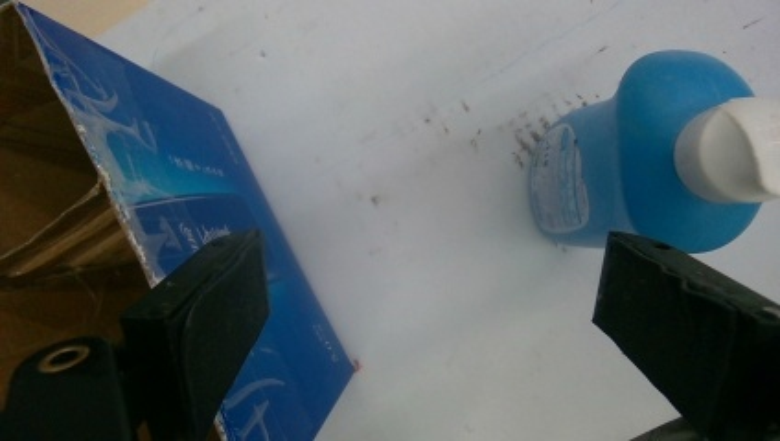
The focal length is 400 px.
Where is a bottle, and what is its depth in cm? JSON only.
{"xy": [657, 162], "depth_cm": 14.4}
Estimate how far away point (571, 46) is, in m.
0.308
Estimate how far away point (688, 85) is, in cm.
14.5
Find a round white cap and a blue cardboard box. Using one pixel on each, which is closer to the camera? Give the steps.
Round white cap: at (727, 149), depth: about 11.9 cm
Blue cardboard box: at (177, 179), depth: about 21.7 cm
Depths: 11.9 < 21.7
Answer: round white cap
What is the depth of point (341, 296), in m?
0.326
